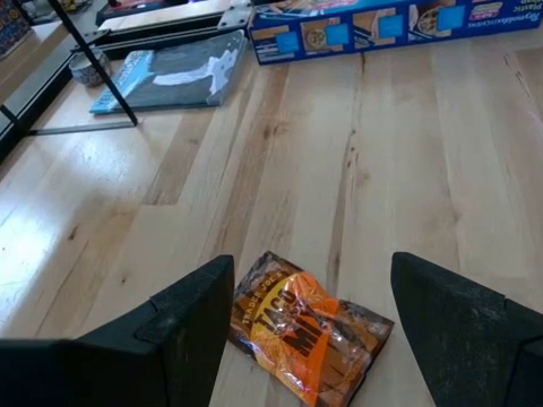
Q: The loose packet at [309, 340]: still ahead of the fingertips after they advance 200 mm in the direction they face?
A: No.
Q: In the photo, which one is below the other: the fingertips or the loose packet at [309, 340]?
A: The loose packet at [309, 340].
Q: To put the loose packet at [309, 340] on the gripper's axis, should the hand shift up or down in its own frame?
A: down
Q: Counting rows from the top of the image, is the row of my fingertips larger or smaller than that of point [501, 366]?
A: Smaller.
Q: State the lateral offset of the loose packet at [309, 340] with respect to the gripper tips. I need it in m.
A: right 0.013
